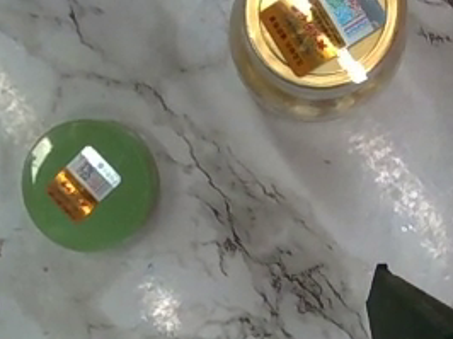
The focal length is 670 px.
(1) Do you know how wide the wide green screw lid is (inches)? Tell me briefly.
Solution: The wide green screw lid: about 2.0 inches.
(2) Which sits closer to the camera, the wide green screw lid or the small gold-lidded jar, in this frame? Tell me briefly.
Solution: The small gold-lidded jar is closer to the camera.
